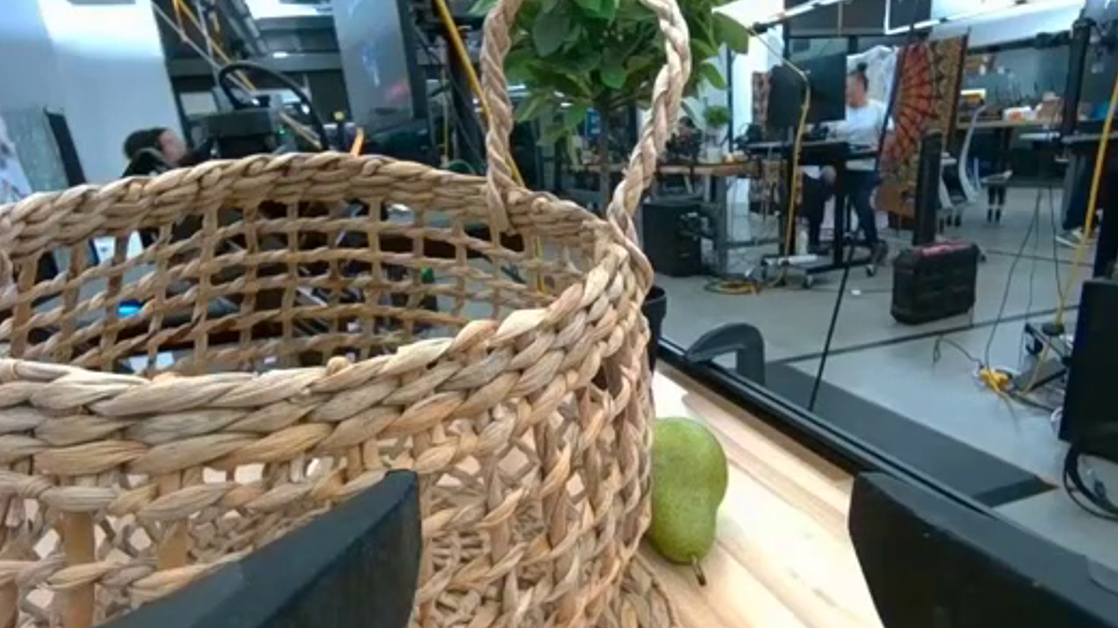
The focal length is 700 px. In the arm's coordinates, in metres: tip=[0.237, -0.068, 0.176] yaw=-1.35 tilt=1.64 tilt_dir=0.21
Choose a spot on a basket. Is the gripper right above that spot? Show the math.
Basket: at (93, 446)
Where the gripper would land: below the picture
Offset right in the picture ≈ -0.118 m
Offset up in the picture ≈ 0.041 m
Picture right, in the arm's axes = (cos(yaw), sin(yaw)) = (cos(-1.35), sin(-1.35)) = (0.219, -0.976)
Picture up, in the arm's axes = (-sin(yaw), cos(yaw)) = (0.976, 0.219)
Move = offset right × picture right + offset up × picture up = -0.118 × (0.219, -0.976) + 0.041 × (0.976, 0.219) = (0.014, 0.124) m
Goal = tip + move = (0.237, -0.068) + (0.014, 0.124) = (0.251, 0.056) m
Distance to move = √(0.014² + 0.124²) = 0.125 m
Lined up (within 0.02 m)? 0.125 ≥ 0.02, so no
